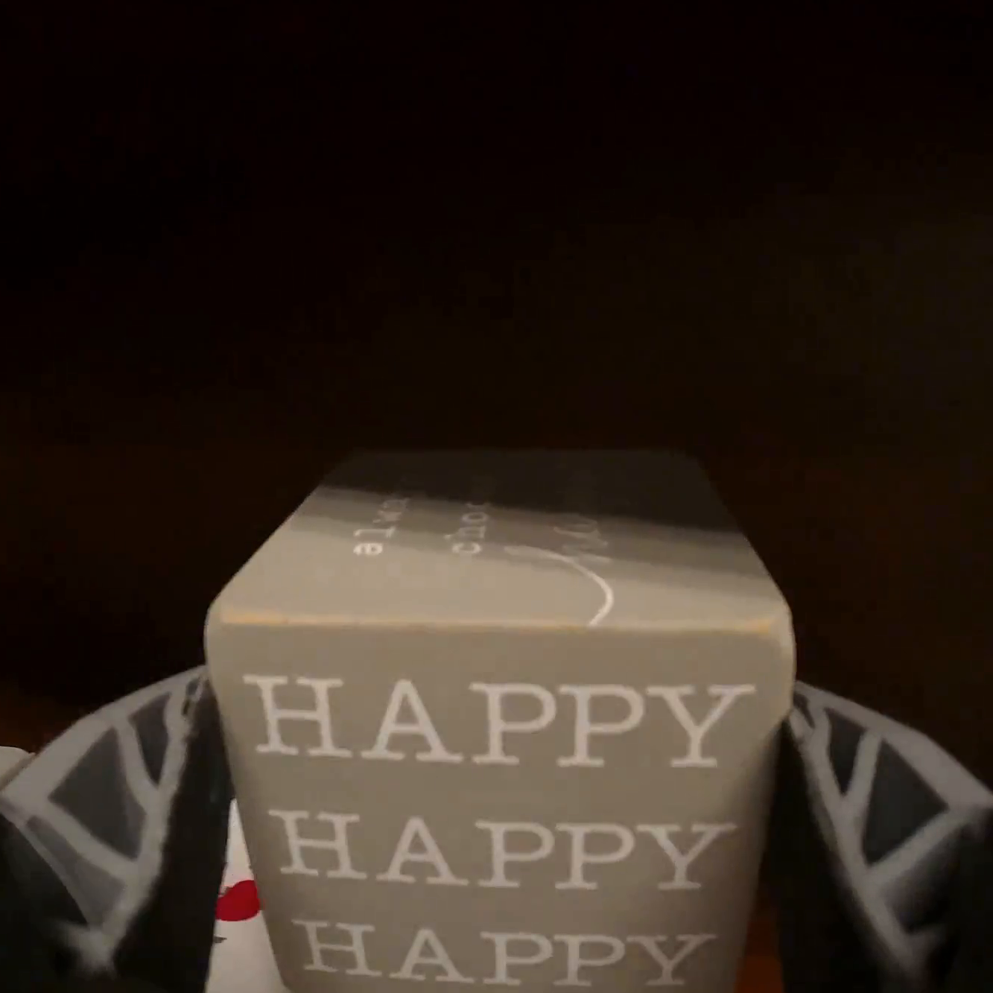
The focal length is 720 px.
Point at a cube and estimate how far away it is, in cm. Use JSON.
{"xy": [503, 675], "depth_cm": 8.8}
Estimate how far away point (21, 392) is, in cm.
48.6
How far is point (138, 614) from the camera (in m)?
0.470
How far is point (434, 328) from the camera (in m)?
0.336
